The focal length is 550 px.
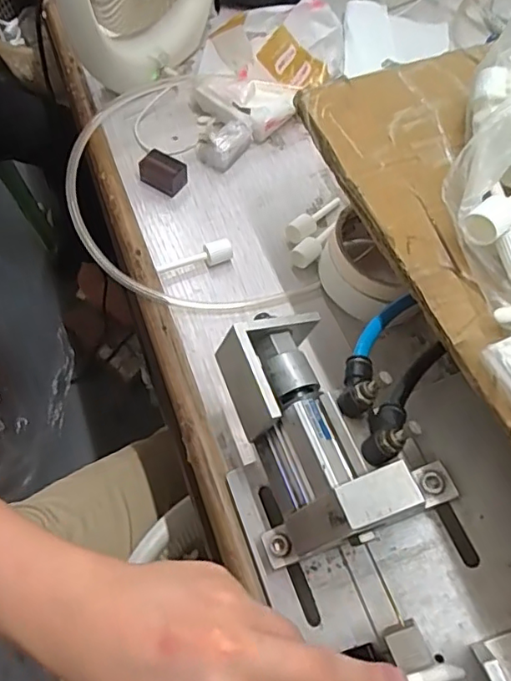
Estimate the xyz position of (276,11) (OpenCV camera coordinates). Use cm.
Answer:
(1.9, -32.4, 51.7)

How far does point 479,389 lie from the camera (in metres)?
0.270

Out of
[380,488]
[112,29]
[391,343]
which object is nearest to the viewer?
[380,488]

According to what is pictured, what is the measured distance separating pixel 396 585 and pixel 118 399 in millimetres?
854

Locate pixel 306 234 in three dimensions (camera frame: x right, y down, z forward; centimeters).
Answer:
(3.9, -9.0, 45.9)

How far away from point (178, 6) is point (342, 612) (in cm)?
55.4

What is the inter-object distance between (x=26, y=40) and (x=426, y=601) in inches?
40.87

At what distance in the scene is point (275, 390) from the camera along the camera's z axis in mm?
330

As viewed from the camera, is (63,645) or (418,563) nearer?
(63,645)

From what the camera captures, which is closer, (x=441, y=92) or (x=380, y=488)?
(x=380, y=488)

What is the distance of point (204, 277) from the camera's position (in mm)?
454

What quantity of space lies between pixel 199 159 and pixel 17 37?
679mm

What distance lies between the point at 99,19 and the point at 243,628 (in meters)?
0.490

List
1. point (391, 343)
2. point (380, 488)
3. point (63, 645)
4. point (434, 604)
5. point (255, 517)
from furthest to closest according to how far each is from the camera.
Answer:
point (391, 343), point (255, 517), point (434, 604), point (380, 488), point (63, 645)

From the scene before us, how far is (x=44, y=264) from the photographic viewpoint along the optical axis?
1.278 meters

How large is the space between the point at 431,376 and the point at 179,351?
171 millimetres

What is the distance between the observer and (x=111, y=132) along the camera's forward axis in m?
0.518

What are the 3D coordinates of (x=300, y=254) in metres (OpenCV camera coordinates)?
(0.033, -0.073, 0.454)

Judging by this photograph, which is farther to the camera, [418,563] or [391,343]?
[391,343]

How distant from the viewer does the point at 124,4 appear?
1.511 feet

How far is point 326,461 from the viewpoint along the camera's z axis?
11.37 inches

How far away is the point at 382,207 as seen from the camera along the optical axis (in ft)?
1.047

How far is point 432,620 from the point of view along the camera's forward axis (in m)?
0.316
